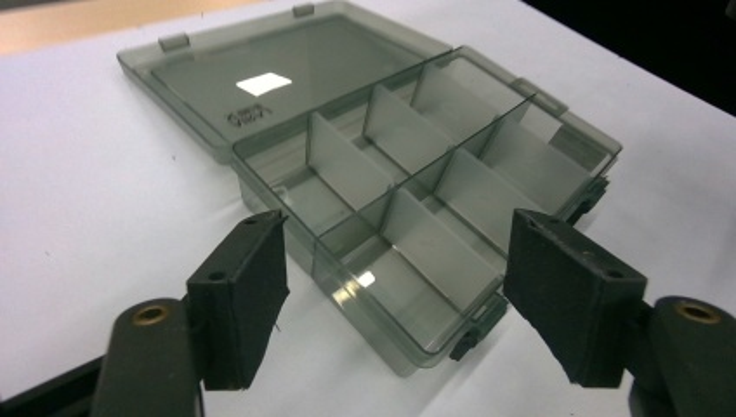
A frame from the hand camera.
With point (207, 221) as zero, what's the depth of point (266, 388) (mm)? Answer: About -42 millimetres
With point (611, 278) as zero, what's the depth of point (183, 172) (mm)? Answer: About 147 millimetres
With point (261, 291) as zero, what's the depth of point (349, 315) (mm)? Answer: About 93 millimetres
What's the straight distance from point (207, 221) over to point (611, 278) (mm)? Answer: About 184 millimetres
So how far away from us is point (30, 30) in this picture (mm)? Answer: About 295 millimetres
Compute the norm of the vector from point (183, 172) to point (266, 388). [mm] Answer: About 128 millimetres
